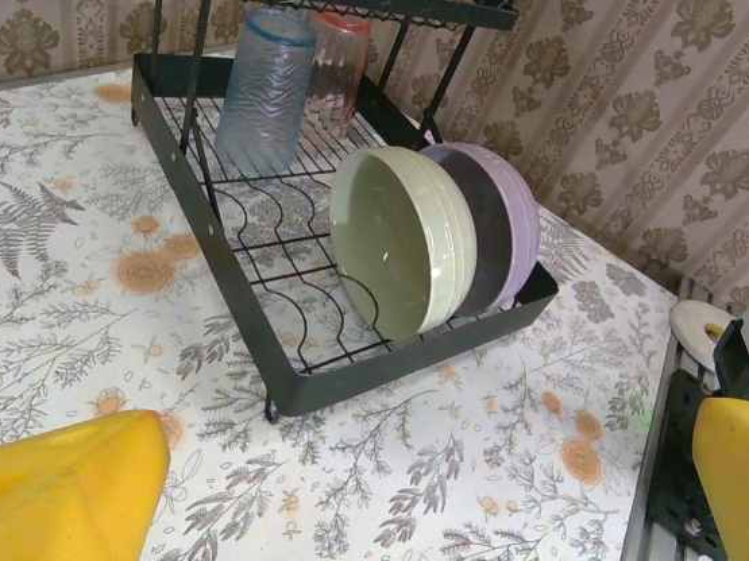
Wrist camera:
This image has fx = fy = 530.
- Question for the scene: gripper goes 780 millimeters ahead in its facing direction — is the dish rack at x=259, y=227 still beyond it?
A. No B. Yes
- A. No
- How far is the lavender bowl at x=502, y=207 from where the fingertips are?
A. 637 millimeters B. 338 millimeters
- B. 338 millimeters
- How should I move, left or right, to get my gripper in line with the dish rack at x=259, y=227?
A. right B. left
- B. left
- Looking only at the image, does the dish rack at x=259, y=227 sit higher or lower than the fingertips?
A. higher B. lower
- A. higher
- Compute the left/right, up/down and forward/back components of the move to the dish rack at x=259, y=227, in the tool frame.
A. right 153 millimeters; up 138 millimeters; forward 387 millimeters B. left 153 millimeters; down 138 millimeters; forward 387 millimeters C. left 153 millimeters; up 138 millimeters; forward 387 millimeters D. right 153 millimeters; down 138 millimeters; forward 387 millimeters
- B. left 153 millimeters; down 138 millimeters; forward 387 millimeters
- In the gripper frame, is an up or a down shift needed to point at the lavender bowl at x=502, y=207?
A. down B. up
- A. down
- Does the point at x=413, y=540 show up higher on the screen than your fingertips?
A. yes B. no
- B. no
